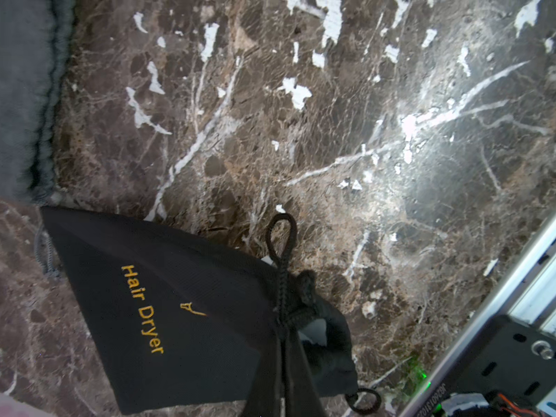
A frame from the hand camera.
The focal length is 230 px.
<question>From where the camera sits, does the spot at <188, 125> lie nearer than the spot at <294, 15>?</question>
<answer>No.</answer>
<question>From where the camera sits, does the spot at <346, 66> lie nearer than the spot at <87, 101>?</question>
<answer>Yes.</answer>
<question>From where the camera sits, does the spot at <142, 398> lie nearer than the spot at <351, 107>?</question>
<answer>No.</answer>
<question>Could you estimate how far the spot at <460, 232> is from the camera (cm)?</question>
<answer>17.7</answer>
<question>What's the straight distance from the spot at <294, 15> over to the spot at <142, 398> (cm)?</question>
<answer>31.1</answer>
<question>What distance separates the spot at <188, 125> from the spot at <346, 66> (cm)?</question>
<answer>12.0</answer>
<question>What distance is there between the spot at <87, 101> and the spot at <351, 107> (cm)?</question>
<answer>20.0</answer>
